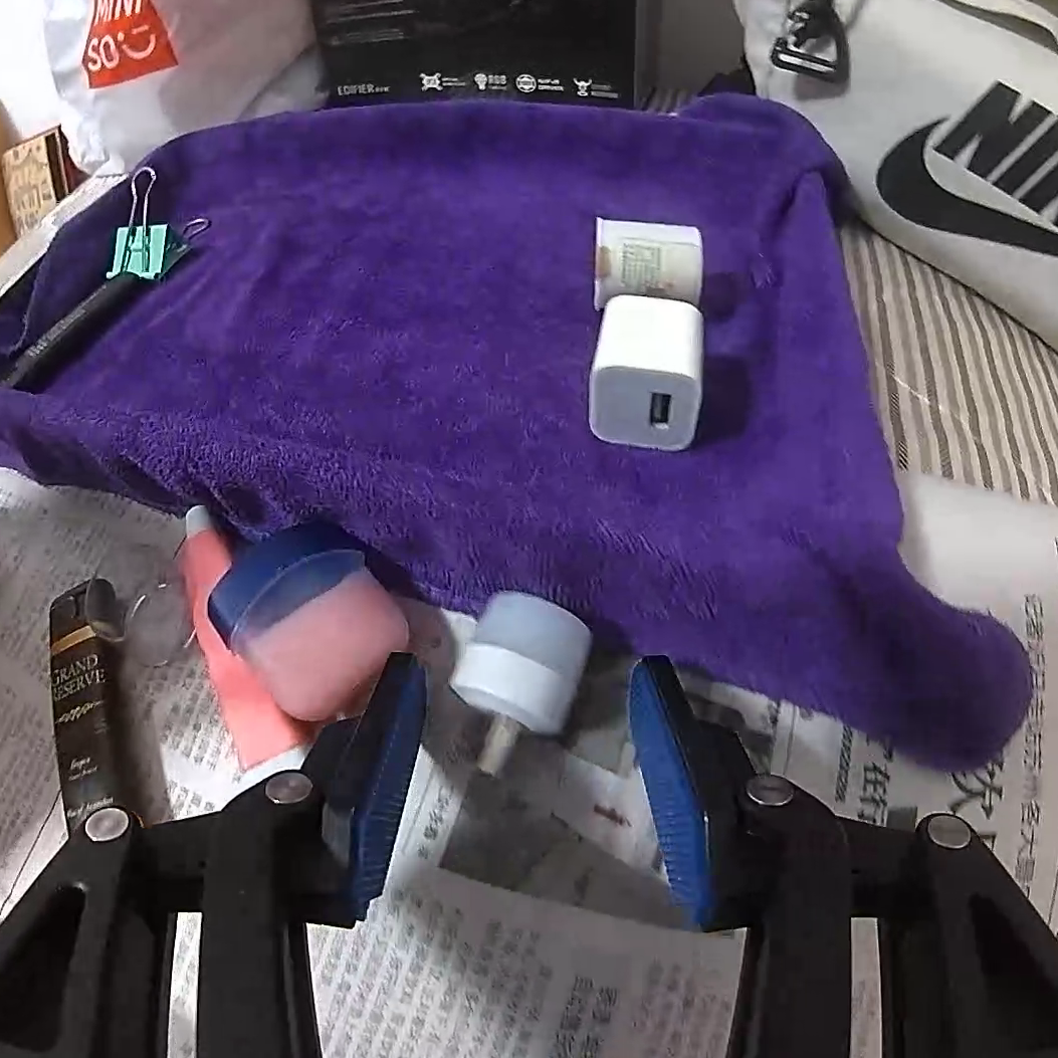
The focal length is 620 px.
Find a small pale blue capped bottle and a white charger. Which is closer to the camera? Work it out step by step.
Small pale blue capped bottle: at (523, 658), depth ≈ 11.0 cm
White charger: at (649, 373), depth ≈ 13.7 cm
Compare the depths: 11.0 < 13.7
Closer: small pale blue capped bottle
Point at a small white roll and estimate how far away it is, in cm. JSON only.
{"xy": [649, 258], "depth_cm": 16.6}
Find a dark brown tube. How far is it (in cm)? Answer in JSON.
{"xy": [77, 693], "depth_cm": 11.8}
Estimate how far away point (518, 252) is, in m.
0.210
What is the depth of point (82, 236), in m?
0.222
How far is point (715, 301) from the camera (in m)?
0.188
